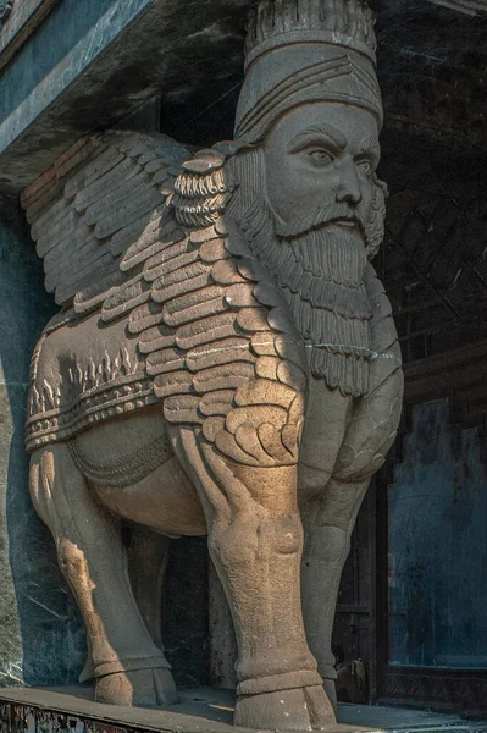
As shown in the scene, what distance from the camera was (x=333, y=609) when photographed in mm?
4336

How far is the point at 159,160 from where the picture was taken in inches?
185

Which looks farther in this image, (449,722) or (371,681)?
(371,681)

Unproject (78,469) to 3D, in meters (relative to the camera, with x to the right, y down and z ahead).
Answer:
(-0.61, 0.38, 4.74)

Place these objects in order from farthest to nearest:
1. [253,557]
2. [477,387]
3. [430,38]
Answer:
[477,387] → [430,38] → [253,557]

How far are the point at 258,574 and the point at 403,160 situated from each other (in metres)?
2.85

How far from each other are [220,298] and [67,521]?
1.20m

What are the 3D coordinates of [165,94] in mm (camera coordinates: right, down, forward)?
(-306, -1065, 5008)

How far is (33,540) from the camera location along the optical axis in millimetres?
5305

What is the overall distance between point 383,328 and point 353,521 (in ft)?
2.17

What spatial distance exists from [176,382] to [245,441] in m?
0.37

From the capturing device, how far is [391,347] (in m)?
4.20

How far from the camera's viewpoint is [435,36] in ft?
15.0

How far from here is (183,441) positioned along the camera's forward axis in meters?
4.03

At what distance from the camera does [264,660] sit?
3.81 meters

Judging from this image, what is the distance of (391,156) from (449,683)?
9.92 feet

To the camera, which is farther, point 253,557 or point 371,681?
point 371,681

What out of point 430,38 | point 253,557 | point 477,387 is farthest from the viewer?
point 477,387

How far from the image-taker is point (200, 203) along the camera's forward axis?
4.21 metres

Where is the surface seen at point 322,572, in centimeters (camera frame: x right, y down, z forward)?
(26, 68, 424)

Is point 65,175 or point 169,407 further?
point 65,175

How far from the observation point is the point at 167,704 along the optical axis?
4488mm

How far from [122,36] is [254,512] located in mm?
1736
